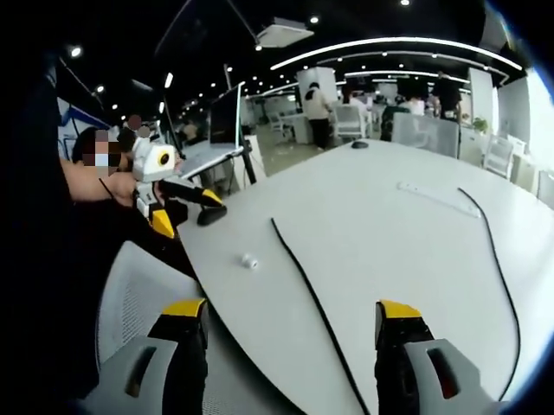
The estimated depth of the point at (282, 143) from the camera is 448.3 cm.
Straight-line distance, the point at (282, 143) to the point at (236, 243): 449.6 cm.
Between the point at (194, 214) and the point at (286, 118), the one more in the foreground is the point at (194, 214).
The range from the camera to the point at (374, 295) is 24.3 cm.
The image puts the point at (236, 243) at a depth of 41.3 cm.
